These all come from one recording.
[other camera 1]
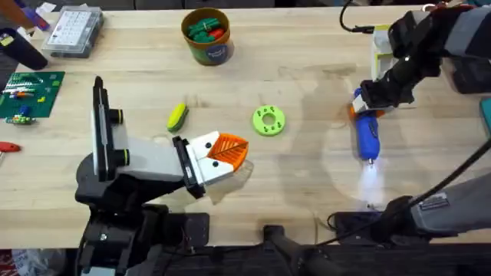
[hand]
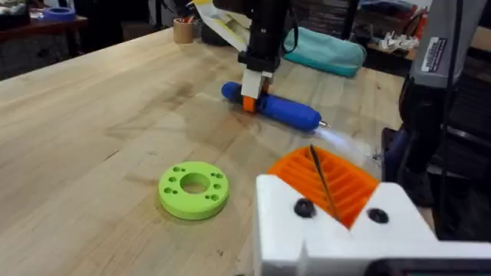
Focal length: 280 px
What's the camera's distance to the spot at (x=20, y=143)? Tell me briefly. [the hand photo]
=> The camera is 39.8 cm from the spot at (x=20, y=143).
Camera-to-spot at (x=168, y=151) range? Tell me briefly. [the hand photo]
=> That's 42.9 cm.
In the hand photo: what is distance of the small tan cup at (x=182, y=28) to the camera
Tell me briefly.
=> 82.6 cm.
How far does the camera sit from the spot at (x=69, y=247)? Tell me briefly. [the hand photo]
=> Looks like 28.5 cm.
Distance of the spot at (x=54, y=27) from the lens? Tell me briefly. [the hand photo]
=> About 118.2 cm from the camera.
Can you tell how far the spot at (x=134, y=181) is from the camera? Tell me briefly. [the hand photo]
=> It's 36.9 cm away.
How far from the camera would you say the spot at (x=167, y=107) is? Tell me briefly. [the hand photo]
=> I'd estimate 53.4 cm.
